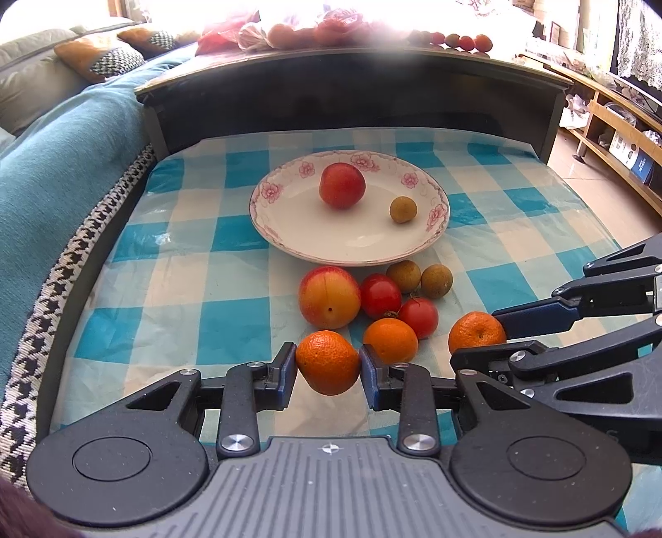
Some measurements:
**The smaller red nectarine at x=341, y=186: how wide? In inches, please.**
1.8 in.

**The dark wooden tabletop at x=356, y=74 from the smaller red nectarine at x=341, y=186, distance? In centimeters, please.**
17.0 cm.

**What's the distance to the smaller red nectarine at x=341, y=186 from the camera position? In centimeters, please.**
28.6 cm.

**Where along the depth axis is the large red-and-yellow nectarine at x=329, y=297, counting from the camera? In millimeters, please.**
202 mm.

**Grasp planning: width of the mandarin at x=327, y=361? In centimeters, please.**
2.7 cm.

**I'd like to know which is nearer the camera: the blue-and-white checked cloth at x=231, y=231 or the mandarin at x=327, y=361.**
The mandarin.

